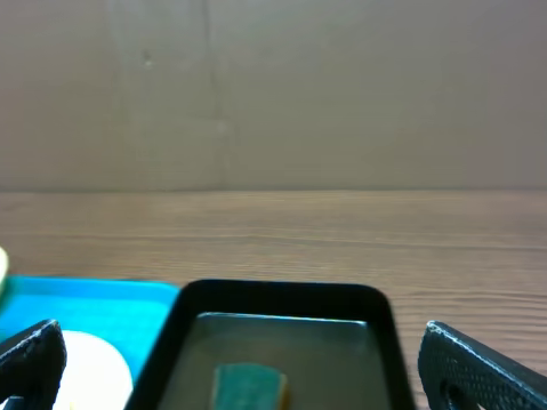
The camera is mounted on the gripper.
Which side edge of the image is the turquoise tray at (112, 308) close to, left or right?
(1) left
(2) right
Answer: 1
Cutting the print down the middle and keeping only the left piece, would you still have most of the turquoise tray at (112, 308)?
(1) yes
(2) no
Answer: 1
